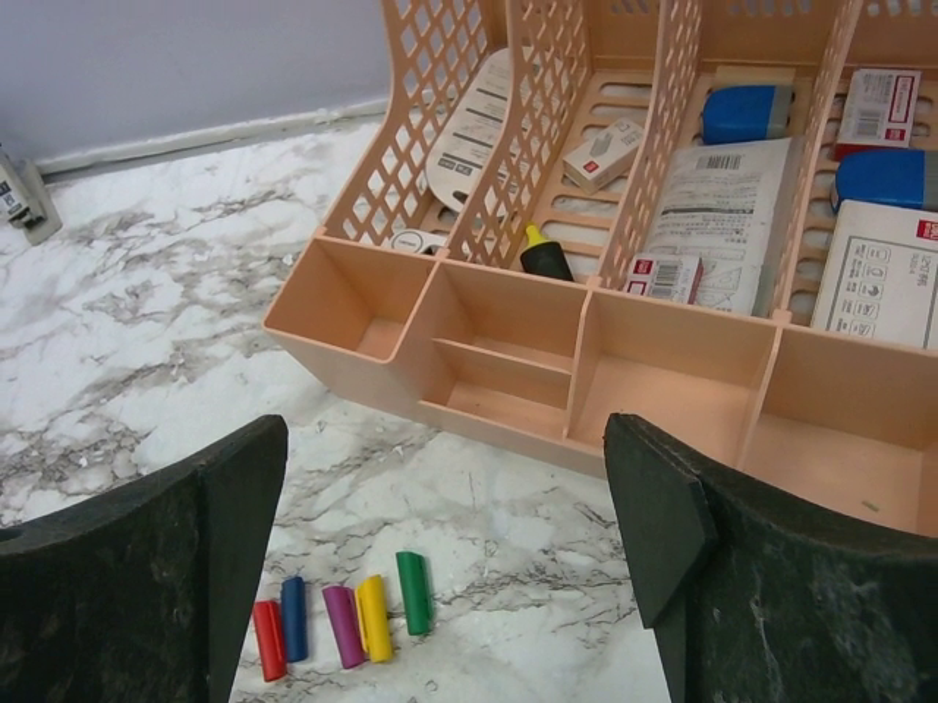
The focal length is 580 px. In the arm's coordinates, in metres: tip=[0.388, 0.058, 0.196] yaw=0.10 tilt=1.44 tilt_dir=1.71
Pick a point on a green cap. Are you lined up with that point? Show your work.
Green cap: at (412, 567)
Where the gripper would land if lowered straight down: (544, 566)
Offset right in the picture ≈ -0.069 m
Offset up in the picture ≈ 0.002 m
Picture right, in the arm's axes = (cos(yaw), sin(yaw)) = (cos(0.10), sin(0.10)) = (0.995, 0.100)
Picture up, in the arm's axes = (-sin(yaw), cos(yaw)) = (-0.100, 0.995)
Move = offset right × picture right + offset up × picture up = -0.069 × (0.995, 0.100) + 0.002 × (-0.100, 0.995) = (-0.069, -0.005) m
New position = tip + move = (0.388, 0.058) + (-0.069, -0.005) = (0.319, 0.053) m
Distance to move = √((-0.069)² + (-0.005)²) = 0.069 m
Lined up (within 0.02 m)? 0.069 ≥ 0.02, so no
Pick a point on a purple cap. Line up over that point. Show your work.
Purple cap: at (340, 599)
Where the gripper would land if lowered straight down: (544, 566)
Offset right in the picture ≈ -0.109 m
Offset up in the picture ≈ -0.012 m
Picture right, in the arm's axes = (cos(yaw), sin(yaw)) = (cos(0.10), sin(0.10)) = (0.995, 0.100)
Picture up, in the arm's axes = (-sin(yaw), cos(yaw)) = (-0.100, 0.995)
Move = offset right × picture right + offset up × picture up = -0.109 × (0.995, 0.100) + (-0.012) × (-0.100, 0.995) = (-0.107, -0.023) m
New position = tip + move = (0.388, 0.058) + (-0.107, -0.023) = (0.281, 0.035) m
Distance to move = √((-0.107)² + (-0.023)²) = 0.109 m
Already lined up (within 0.02 m)? 0.109 ≥ 0.02, so no
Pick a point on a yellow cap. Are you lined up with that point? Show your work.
Yellow cap: at (532, 230)
Where the gripper would land if lowered straight down: (544, 566)
Offset right in the picture ≈ 0.013 m, after correcting for the viewing angle (in raw pixels, the point is left of the landing spot)
Offset up in the picture ≈ 0.206 m
Picture right, in the arm's axes = (cos(yaw), sin(yaw)) = (cos(0.10), sin(0.10)) = (0.995, 0.100)
Picture up, in the arm's axes = (-sin(yaw), cos(yaw)) = (-0.100, 0.995)
Move = offset right × picture right + offset up × picture up = 0.013 × (0.995, 0.100) + 0.206 × (-0.100, 0.995) = (-0.008, 0.206) m
New position = tip + move = (0.388, 0.058) + (-0.008, 0.206) = (0.380, 0.264) m
Distance to move = √((-0.008)² + 0.206²) = 0.206 m
Lined up (within 0.02 m)? 0.206 ≥ 0.02, so no
